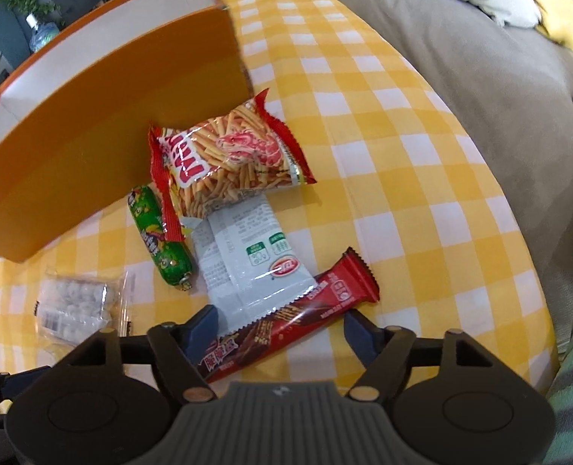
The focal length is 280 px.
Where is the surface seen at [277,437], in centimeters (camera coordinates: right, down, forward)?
(-0.2, 3.7, 4.2)

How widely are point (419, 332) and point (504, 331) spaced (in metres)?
0.068

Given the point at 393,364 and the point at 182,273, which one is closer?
the point at 393,364

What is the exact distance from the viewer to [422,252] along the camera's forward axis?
16.6 cm

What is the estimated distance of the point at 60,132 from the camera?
128 millimetres

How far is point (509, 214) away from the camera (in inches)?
6.72

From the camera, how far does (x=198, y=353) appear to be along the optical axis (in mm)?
105

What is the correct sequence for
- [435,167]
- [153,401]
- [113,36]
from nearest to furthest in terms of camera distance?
[153,401] < [435,167] < [113,36]

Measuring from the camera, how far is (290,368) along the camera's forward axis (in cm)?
14.9

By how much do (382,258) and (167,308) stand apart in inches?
5.56

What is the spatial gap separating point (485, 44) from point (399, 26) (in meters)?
0.177

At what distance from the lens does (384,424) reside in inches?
1.71

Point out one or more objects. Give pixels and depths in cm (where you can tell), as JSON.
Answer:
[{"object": "puffy shrimp stick bag", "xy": [230, 161], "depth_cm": 14.4}, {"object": "red chocolate stick bar", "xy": [290, 324], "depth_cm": 14.5}, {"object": "soft yellow checked cloth", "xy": [399, 180], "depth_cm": 18.7}, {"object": "smooth green sausage", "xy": [159, 239]}, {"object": "flat white packet", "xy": [249, 259], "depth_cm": 16.6}]

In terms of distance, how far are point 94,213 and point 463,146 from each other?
320mm

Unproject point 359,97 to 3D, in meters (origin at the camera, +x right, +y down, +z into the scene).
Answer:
(0.064, -0.119, 0.223)

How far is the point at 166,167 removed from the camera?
15.1 cm

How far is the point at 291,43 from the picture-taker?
0.881ft
